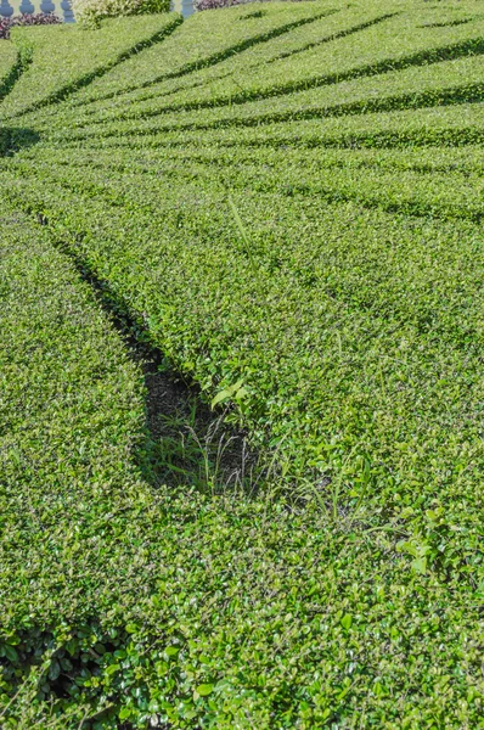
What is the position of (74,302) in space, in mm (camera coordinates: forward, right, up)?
(4969, -1079, 404)

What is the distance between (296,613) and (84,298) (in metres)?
2.84

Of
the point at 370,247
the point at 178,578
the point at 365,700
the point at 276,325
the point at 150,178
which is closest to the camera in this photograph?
the point at 365,700

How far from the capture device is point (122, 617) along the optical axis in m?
2.91

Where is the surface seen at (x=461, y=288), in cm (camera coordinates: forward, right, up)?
(479, 137, 47)

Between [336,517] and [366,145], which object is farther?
[366,145]

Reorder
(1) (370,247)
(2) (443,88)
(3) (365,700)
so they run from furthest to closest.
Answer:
(2) (443,88)
(1) (370,247)
(3) (365,700)

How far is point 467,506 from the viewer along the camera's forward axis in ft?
10.6

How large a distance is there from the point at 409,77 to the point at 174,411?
6004 mm

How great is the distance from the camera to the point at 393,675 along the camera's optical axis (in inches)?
103

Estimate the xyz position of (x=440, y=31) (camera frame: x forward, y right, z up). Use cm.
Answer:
(1034, 267, 448)

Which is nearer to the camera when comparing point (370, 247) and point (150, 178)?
point (370, 247)

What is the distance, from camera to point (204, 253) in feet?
17.7

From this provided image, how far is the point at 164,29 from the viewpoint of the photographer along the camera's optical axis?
11930mm

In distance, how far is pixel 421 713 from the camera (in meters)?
2.49

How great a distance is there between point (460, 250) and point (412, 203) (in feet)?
2.96

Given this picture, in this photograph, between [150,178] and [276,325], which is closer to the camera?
[276,325]

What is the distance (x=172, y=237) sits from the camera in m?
5.68

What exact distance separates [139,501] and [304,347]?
4.66ft

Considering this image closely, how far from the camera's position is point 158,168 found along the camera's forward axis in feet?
22.9

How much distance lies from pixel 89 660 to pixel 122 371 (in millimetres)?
1633

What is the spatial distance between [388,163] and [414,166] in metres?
0.22

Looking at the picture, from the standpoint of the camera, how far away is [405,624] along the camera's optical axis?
2773 millimetres
